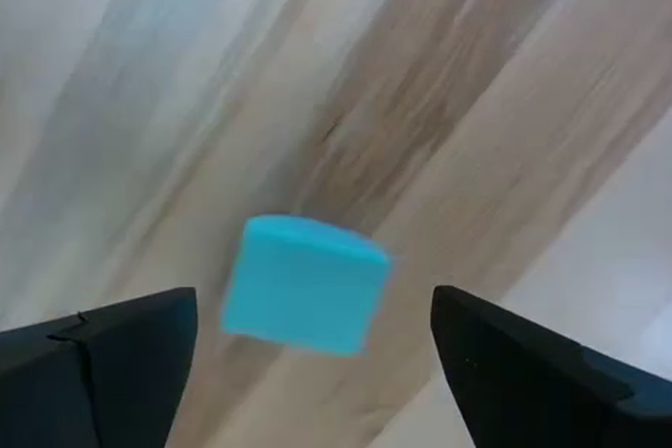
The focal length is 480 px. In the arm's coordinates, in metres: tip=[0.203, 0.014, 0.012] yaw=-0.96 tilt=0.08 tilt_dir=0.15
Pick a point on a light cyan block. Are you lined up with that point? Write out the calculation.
Light cyan block: pixel (306, 284)
Spot straight below the gripper: (311, 297)
Gap right in the image ≈ -0.001 m
Gap up in the image ≈ 0.003 m
Image right, in the arm's axes = (cos(yaw), sin(yaw)) = (cos(-0.96), sin(-0.96)) = (0.574, -0.819)
Image up, in the arm's axes = (-sin(yaw), cos(yaw)) = (0.819, 0.574)
Move = gap right · image right + gap up · image up = -0.001 · (0.574, -0.819) + 0.003 · (0.819, 0.574) = (0.002, 0.003) m
Goal = tip + move = (0.203, 0.014) + (0.002, 0.003) = (0.205, 0.017) m
Distance to move = √(0.002² + 0.003²) = 0.004 m
Lined up (within 0.02 m)? 0.004 < 0.02, so yes
